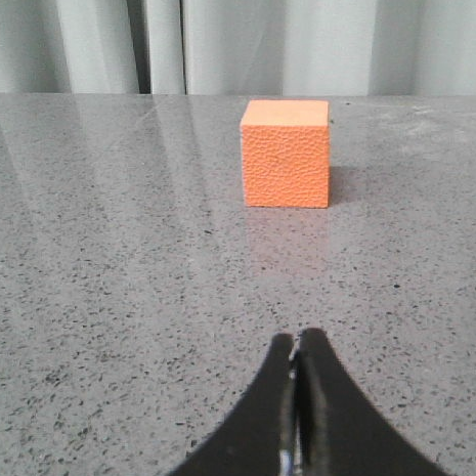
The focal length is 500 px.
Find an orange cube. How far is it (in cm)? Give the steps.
Location: (285, 152)
Edge pixels: (242, 154), (329, 154)
Size in pixels = 329 - 242 = 87 px
Real size ≈ 5.9 cm
Depth = focal length × real size / size in pixels = 500 × 5.9 / 87 = 33.9 cm
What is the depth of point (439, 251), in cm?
31.0
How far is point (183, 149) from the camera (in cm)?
47.1
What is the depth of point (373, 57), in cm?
62.3
